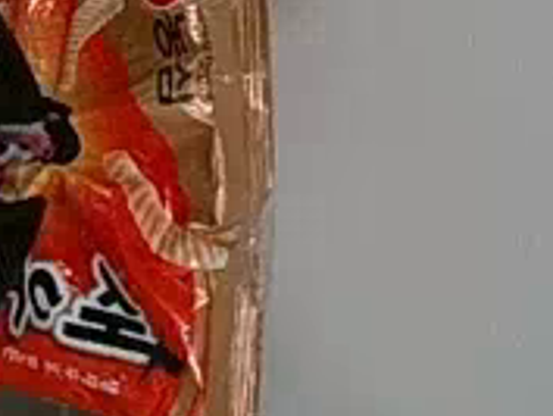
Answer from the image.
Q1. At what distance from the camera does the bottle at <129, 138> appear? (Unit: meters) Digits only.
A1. not in view

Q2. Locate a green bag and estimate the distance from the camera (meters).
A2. not visible

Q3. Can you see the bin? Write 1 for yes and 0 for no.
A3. 0

Q4. Do you have the orange snack bag in sight? Write 1 for yes and 0 for no.
A4. 1

Q5. Estimate how far the spot at <20, 345> lies from the spot at <407, 204> in the physical scene. (Unit: meters) Digits only.
A5. 0.112

